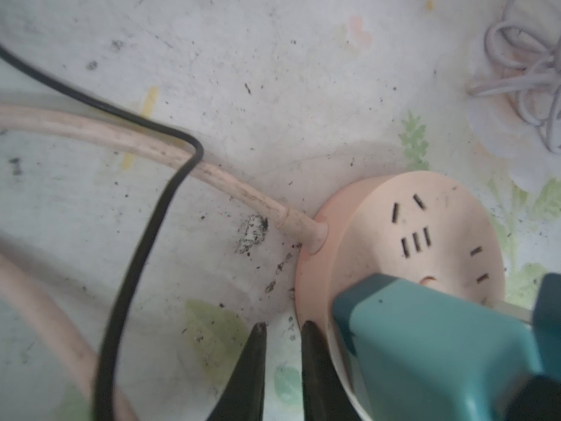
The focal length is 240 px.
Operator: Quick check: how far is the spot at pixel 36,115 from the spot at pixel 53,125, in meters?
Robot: 0.005m
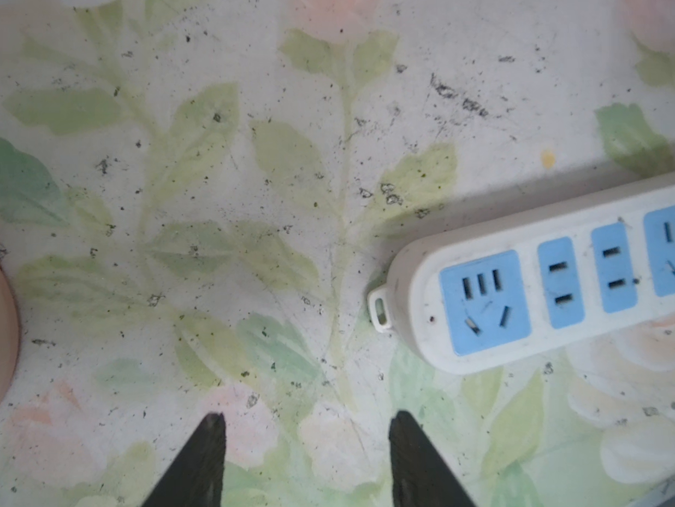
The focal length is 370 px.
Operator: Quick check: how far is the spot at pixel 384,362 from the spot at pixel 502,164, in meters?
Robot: 0.104m
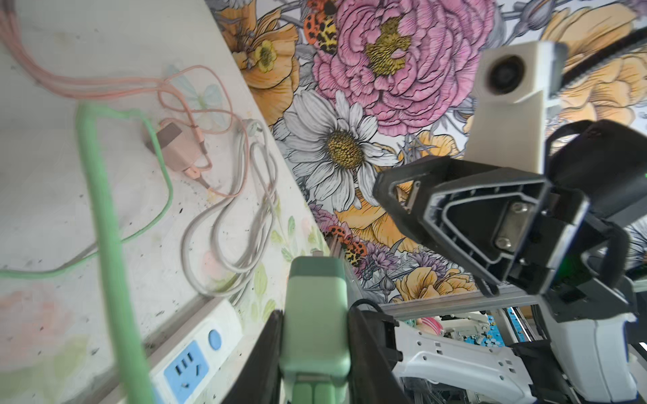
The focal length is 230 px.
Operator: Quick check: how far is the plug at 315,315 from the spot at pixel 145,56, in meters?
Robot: 0.387m
